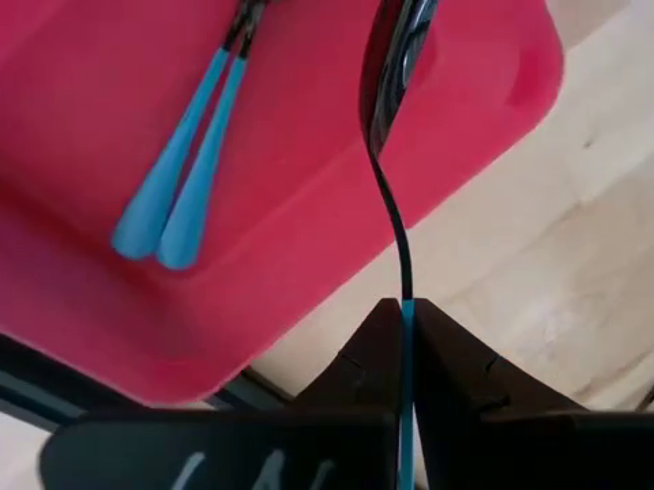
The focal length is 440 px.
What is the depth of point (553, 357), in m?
0.34
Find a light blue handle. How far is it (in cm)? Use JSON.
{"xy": [135, 233], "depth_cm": 18.9}
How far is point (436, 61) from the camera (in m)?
0.19
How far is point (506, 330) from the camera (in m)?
0.30
